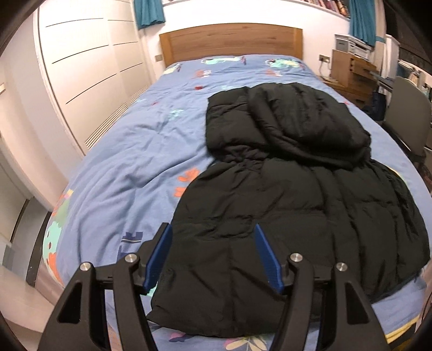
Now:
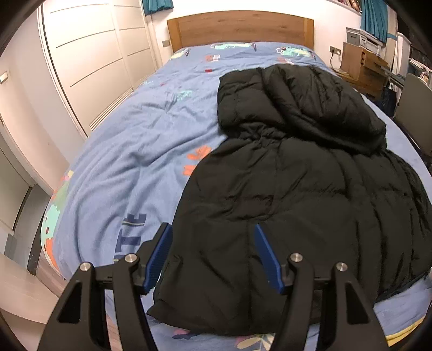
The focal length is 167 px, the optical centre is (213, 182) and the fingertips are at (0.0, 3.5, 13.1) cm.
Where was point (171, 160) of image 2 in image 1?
[164, 182]
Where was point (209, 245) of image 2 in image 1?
[197, 259]
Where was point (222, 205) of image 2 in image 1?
[207, 225]
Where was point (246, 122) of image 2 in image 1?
[231, 146]
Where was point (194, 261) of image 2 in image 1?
[185, 273]
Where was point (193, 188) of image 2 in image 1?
[183, 209]
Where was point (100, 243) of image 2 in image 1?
[101, 259]
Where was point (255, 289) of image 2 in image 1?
[237, 297]
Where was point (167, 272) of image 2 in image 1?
[162, 282]
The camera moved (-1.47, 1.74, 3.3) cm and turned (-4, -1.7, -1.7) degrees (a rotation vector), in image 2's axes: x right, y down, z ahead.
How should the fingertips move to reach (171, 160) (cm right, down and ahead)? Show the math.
In image 1: (164, 182)
Lens distortion: small
Corrected for the turn = (164, 182) rotated by (4, 1.7, 1.7) degrees = (169, 169)
Shift in y = 169 - 160 = 9 px, too small to triangulate
Depth ≈ 35.6 cm
Right of the camera ≈ -9.3 cm
Down from the camera ≈ -4.8 cm
From the fingertips = (right, down, depth) - fingertips = (-9.3, -4.8, 35.6) - (0.0, 3.5, 13.1) = (-9.3, -8.3, 22.5) cm
Would closing now pinch that exact spot? no
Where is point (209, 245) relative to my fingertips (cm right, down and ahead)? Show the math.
In image 1: (197, 259)
Lens distortion: small
Corrected for the turn = (197, 259) rotated by (4, 1.7, 1.7) degrees = (200, 245)
Shift in x = 200 - 209 = -9 px, too small to triangulate
Depth ≈ 19.2 cm
Right of the camera ≈ -0.5 cm
Down from the camera ≈ 7.6 cm
From the fingertips = (right, down, depth) - fingertips = (-0.5, 7.6, 19.2) - (0.0, 3.5, 13.1) = (-0.5, 4.1, 6.1) cm
Would closing now pinch that exact spot? no
